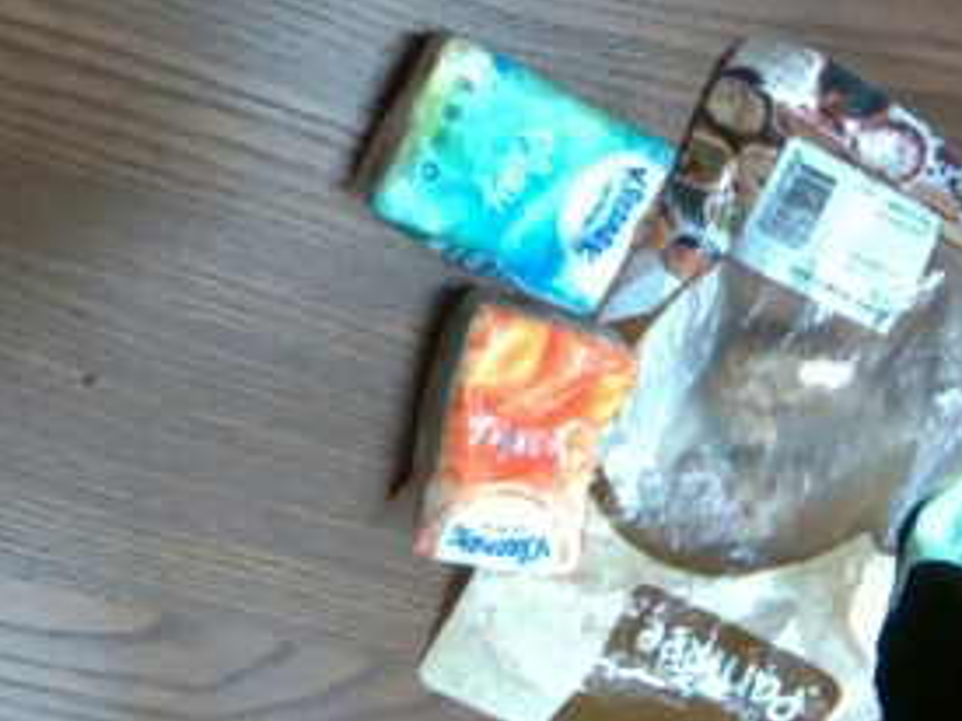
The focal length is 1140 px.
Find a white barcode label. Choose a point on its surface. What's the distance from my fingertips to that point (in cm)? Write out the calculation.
Where the fingertips would meet: at (323, 612), depth ≈ 9.5 cm
White barcode label: at (837, 239), depth ≈ 32.5 cm
Ahead = object depth - fingertip depth = 32.5 - 9.5 = 23.0 cm
Right of the fingertips ≈ 14.5 cm
Down from the fingertips ≈ -2.5 cm
Total distance = sqrt(ahead^2 + right^2 + down^2) = sqrt(23.0^2 + 14.5^2 + (-2.5)^2) = 27.3 cm
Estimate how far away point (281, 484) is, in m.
0.342
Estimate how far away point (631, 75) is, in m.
0.338
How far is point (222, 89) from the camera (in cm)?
31.7
